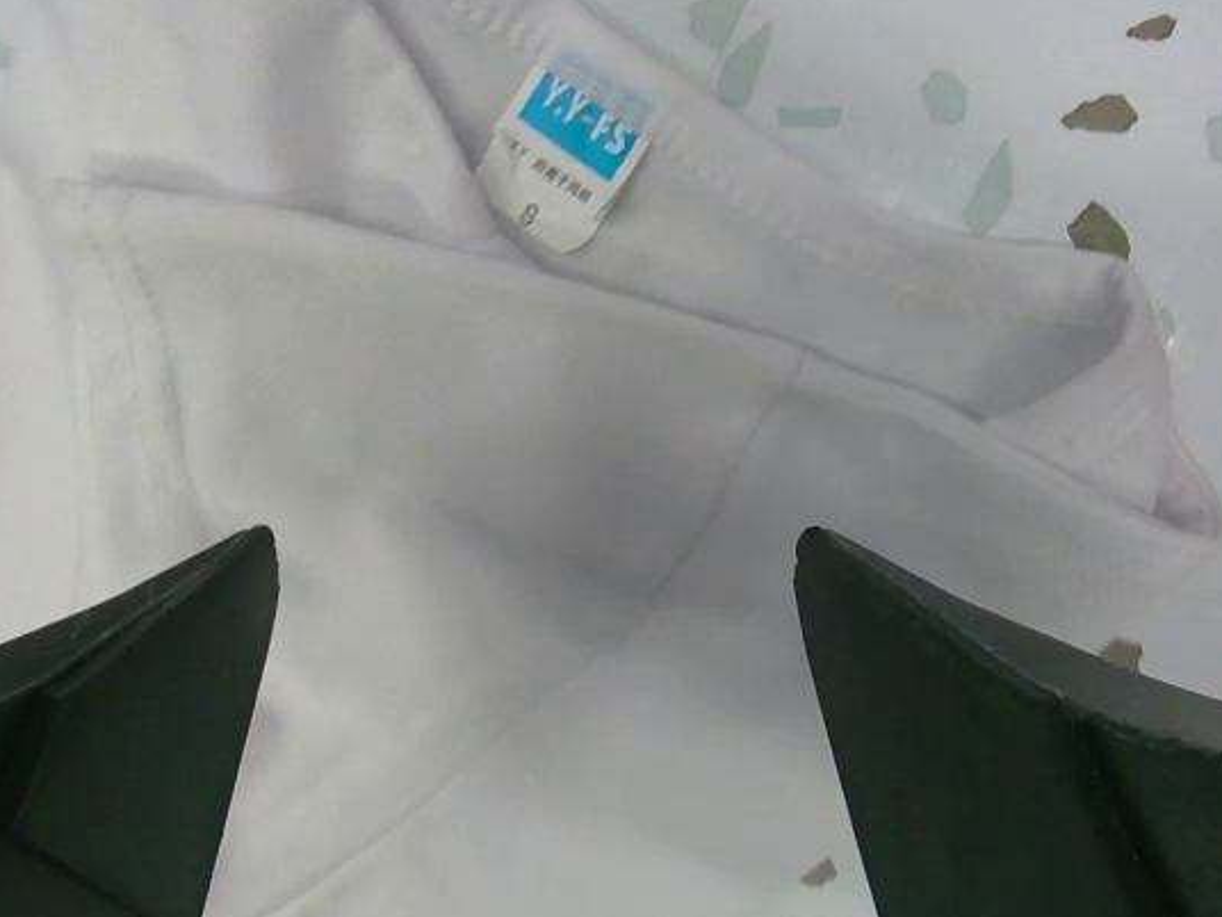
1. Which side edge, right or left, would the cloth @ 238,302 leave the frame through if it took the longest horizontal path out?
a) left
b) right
b)
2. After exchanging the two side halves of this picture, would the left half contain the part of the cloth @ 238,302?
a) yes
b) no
b)
